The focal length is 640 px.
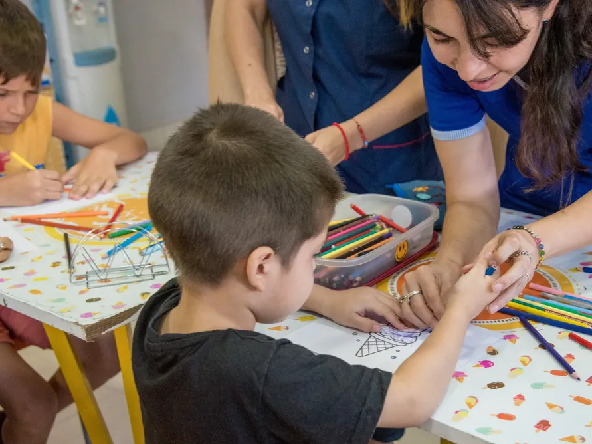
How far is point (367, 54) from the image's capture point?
1399 millimetres

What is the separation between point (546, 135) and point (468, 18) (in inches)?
11.0

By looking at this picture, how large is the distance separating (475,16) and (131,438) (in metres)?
1.39

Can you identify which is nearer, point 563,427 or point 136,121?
point 563,427

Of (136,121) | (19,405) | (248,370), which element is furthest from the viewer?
(136,121)

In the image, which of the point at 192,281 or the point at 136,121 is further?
the point at 136,121

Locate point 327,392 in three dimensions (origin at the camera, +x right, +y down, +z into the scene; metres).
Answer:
(0.03, 0.18, 0.66)

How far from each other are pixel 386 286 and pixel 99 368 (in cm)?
86

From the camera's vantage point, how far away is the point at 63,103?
2706 mm

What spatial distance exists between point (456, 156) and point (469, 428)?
600 millimetres

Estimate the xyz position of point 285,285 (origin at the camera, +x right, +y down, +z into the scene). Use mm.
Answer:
(-13, 75, 749)

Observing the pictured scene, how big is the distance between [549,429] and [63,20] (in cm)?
243

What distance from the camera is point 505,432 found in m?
0.67

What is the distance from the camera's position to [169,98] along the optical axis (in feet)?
11.8

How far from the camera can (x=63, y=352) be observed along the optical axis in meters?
1.15

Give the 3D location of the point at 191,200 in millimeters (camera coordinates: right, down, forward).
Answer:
(-116, -24, 704)

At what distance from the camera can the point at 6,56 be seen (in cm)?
155

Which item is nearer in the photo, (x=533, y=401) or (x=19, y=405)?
(x=533, y=401)

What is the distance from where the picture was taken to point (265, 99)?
142 cm

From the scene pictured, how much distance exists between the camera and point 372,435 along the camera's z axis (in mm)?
692

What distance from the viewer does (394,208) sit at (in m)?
1.22

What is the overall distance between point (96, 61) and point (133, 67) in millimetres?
722

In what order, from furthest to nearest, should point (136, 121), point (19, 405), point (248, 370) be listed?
1. point (136, 121)
2. point (19, 405)
3. point (248, 370)
